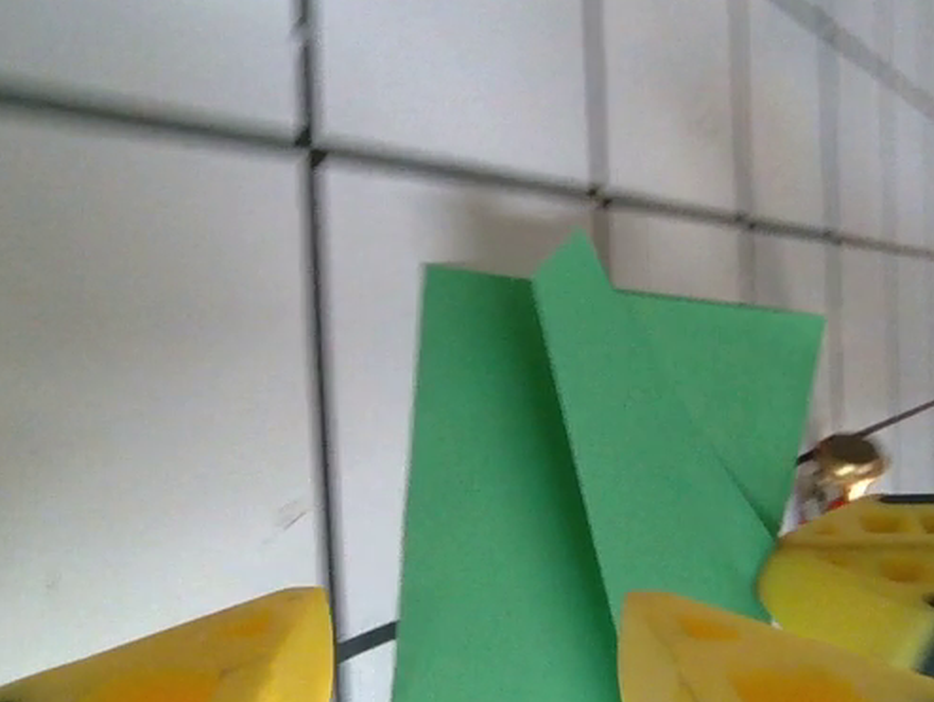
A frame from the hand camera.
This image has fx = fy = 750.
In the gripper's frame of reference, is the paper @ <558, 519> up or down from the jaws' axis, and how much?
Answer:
Down: 4.3 centimeters
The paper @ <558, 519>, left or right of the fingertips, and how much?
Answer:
Right: 2.1 centimeters
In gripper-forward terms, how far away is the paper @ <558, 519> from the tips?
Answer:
Around 7.4 centimeters
